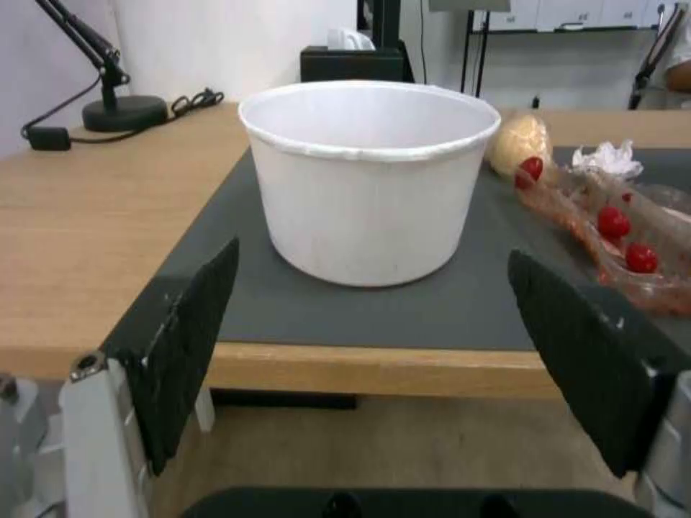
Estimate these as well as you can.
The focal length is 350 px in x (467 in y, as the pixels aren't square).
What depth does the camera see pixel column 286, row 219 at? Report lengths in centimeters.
I'd say 27 centimeters.
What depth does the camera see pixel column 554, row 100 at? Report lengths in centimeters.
I'd say 286 centimeters.
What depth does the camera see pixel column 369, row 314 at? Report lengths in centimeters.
I'd say 27 centimeters.
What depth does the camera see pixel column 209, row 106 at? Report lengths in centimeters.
I'd say 77 centimeters.
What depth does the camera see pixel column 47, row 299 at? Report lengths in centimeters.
I'd say 28 centimeters.
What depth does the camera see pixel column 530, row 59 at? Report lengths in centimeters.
I'd say 275 centimeters.
